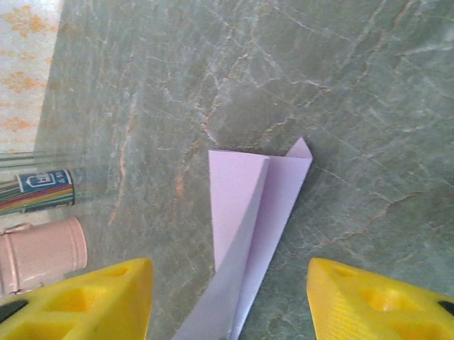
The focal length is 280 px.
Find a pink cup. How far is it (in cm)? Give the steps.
Location: (41, 253)
Opposite edges: (32, 226), (45, 280)
Apparent size = sqrt((45 - 32)^2 + (280 - 226)^2) = 56 px
True size ≈ 8.7 cm
Distance from the camera = focal length * true size / apparent size = 280 * 8.7 / 56 = 43.5 cm
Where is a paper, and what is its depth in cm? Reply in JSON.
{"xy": [254, 188], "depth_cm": 17.1}
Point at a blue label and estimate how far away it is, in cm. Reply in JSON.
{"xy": [30, 182], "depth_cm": 43.5}
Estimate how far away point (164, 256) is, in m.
0.274
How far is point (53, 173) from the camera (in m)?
0.463
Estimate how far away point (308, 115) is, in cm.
14.6
